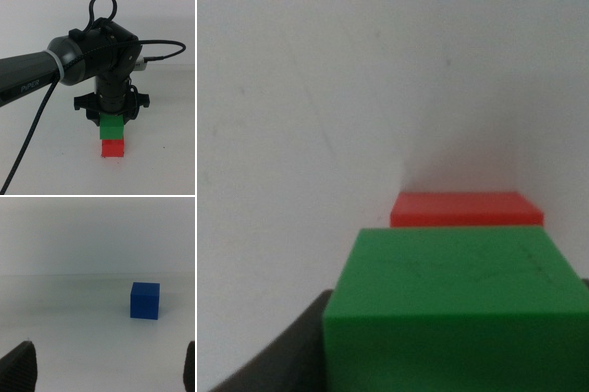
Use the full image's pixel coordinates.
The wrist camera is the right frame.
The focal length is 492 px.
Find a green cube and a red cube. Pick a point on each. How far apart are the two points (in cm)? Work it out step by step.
Green cube: at (464, 316), depth ≈ 9.4 cm
Red cube: at (466, 209), depth ≈ 18.6 cm
Gap in the image plane ≈ 1.8 cm
Depth gap = 18.6 − 9.4 = 9.2 cm
Total distance = √(gap in the image plane² + depth gap²) = √(1.8² + 9.2²) = 9.4 cm
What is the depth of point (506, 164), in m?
0.205
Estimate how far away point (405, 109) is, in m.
0.199
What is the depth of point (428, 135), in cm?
20.1
